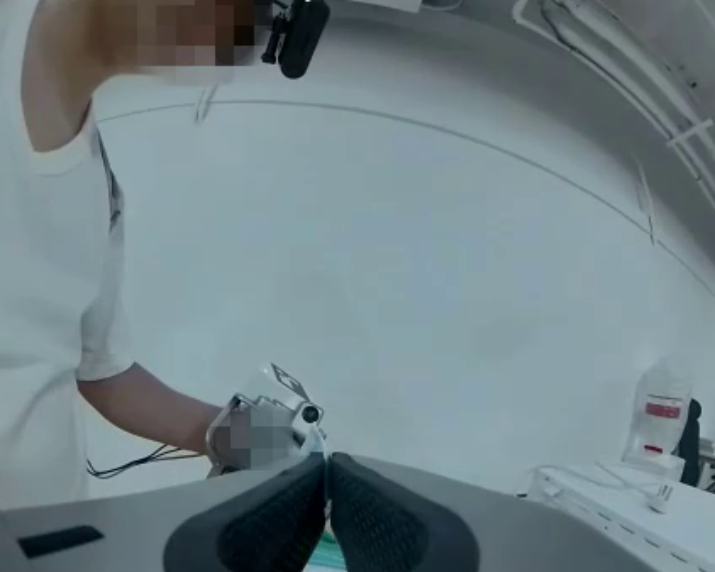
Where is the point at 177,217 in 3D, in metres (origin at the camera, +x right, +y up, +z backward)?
(-0.638, 0.270, -0.794)

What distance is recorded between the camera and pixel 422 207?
93.6 cm

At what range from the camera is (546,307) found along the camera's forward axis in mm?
937

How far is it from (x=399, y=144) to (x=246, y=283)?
0.789 meters

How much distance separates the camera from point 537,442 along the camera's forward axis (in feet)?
2.669

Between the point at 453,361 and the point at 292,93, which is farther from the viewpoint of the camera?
the point at 292,93

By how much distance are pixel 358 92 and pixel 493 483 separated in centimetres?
169.0

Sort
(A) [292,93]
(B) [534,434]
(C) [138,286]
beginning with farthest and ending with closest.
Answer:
1. (A) [292,93]
2. (B) [534,434]
3. (C) [138,286]

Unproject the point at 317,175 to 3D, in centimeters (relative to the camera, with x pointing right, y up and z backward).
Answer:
(-13.6, 40.4, -90.4)

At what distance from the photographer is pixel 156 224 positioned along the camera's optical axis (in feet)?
2.551

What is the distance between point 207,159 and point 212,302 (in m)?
0.567

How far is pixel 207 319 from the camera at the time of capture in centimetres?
73.6

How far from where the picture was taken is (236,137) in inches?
35.39

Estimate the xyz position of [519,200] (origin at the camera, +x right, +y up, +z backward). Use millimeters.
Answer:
(693, 381, -1024)

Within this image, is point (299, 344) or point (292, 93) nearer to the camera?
point (299, 344)

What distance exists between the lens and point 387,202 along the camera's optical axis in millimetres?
919

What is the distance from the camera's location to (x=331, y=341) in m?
0.783

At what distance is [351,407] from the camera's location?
0.747 meters

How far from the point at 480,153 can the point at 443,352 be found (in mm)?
870

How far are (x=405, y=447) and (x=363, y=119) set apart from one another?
4.099ft

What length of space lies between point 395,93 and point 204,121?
0.831 m

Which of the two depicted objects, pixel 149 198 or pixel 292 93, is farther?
pixel 292 93

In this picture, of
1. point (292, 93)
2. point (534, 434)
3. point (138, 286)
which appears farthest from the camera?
point (292, 93)
